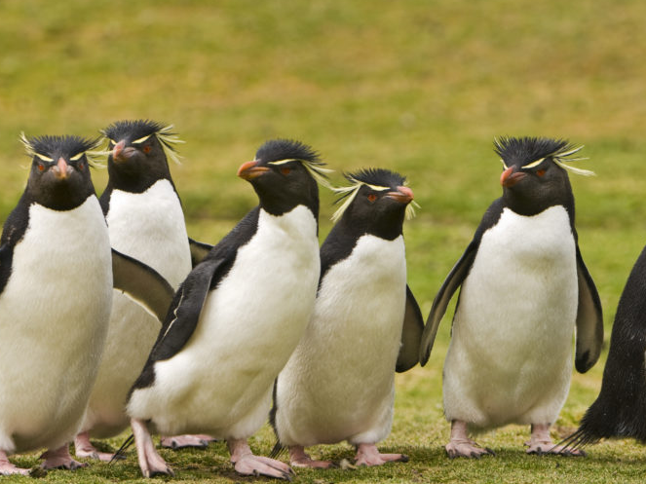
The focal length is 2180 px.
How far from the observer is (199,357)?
1069cm

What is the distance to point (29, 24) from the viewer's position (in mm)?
53362

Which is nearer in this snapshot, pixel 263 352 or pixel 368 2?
pixel 263 352

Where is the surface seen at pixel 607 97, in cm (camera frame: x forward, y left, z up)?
(4688, -612, 310)

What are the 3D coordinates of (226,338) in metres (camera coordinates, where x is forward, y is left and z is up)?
(10.66, 0.47, -0.47)

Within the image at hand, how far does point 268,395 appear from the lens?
1140 cm

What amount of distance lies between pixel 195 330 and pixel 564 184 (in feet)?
7.99

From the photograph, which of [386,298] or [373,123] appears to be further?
[373,123]

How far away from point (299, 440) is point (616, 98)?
35443 millimetres

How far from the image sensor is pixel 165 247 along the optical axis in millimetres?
12882

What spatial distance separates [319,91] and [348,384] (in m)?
37.3

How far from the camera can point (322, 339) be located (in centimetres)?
1164

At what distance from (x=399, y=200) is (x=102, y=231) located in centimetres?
152

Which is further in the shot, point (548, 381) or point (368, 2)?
point (368, 2)

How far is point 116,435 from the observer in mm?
13654

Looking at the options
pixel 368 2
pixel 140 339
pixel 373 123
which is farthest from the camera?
pixel 368 2

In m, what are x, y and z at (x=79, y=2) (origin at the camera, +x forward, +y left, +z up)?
(55.34, 6.14, 6.04)

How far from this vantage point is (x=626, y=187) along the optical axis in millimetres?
36074

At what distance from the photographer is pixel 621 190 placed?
118 feet

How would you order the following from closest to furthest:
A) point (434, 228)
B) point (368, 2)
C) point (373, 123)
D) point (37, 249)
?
point (37, 249), point (434, 228), point (373, 123), point (368, 2)

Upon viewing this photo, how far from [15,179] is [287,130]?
781cm

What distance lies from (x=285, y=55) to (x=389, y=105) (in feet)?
17.9

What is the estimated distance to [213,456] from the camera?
12761mm
